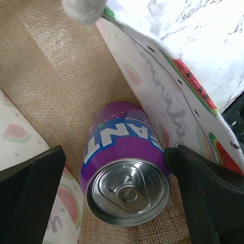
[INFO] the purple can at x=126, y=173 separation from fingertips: 1.2 in
